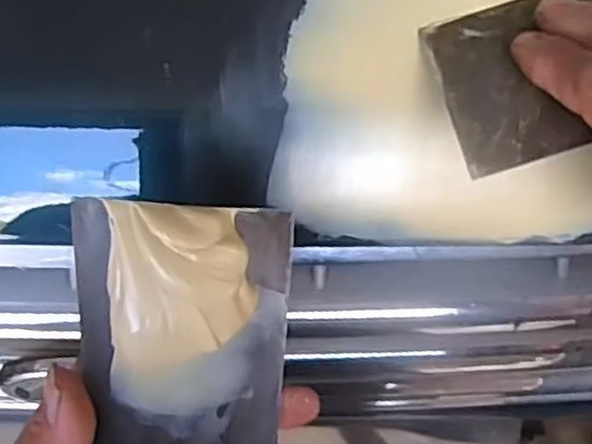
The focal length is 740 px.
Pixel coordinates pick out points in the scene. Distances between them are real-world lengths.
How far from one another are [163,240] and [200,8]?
0.112 metres

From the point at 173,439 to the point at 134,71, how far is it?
14.6 cm

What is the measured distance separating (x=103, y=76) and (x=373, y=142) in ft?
0.370

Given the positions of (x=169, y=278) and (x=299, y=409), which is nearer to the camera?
(x=169, y=278)

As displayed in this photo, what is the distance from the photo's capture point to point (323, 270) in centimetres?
43.2

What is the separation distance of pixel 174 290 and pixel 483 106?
130 mm

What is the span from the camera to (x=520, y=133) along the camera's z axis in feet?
0.875

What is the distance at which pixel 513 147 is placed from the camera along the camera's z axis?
0.860 ft

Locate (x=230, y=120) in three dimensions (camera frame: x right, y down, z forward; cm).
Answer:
(-2.6, -4.1, 29.8)

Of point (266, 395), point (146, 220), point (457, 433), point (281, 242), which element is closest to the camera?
point (146, 220)

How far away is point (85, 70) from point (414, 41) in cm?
13.2

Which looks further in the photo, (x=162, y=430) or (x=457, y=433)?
(x=457, y=433)

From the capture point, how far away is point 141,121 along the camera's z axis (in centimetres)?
29.7

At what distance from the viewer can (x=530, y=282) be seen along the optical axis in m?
0.442

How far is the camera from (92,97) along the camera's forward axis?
297 mm

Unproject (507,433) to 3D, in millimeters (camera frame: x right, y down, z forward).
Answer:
(196, 197, 710)

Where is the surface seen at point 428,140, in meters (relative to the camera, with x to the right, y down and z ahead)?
(0.053, -0.033, 0.304)

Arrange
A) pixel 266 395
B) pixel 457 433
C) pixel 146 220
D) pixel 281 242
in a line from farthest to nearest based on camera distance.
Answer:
pixel 457 433 → pixel 266 395 → pixel 281 242 → pixel 146 220

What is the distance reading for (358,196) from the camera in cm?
31.0

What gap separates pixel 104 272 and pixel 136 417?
63mm

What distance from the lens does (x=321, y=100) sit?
300 millimetres

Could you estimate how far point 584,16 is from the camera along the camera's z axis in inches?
10.78

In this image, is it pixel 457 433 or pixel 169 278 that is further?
pixel 457 433
